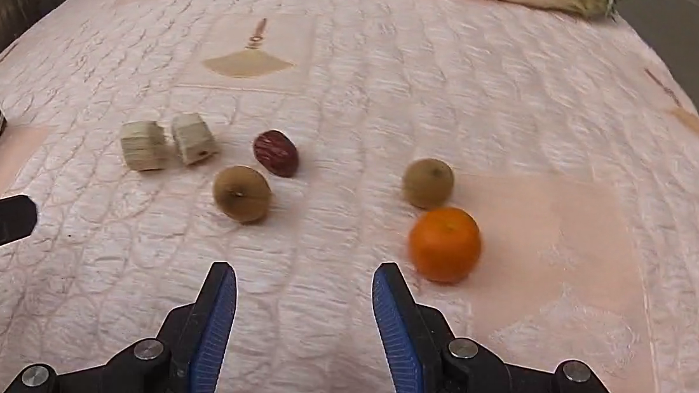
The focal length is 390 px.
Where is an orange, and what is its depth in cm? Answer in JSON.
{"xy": [445, 241], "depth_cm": 14.6}
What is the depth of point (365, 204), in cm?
19.3
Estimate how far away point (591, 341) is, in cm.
12.2
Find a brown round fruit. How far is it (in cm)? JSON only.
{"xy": [239, 186], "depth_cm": 18.0}
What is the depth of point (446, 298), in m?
0.15
